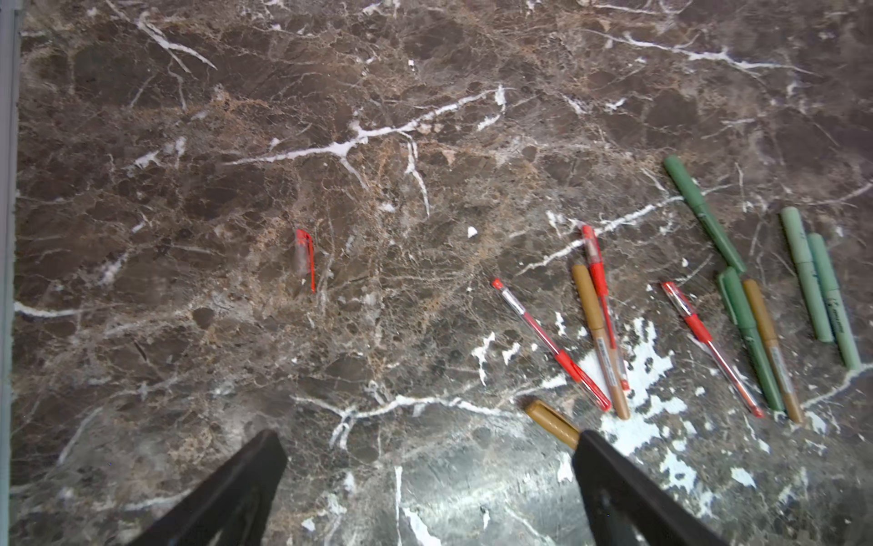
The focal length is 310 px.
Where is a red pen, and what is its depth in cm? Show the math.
Position in the image: (595, 395)
Endpoints: (494, 279), (608, 409)
Span in the image = √((608 - 494)² + (409 - 279)²) = 173 px
Actual span ≈ 14.8 cm
Distance from the camera = focal length · actual span / span in the image = 310 · 14.8 / 173 = 26.5 cm
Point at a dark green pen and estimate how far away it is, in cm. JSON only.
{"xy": [738, 305], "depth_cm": 31.0}
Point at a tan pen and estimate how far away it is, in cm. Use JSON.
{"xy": [580, 271], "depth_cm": 29.0}
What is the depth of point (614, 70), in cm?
34.6
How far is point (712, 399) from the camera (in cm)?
30.1
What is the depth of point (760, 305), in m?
0.31
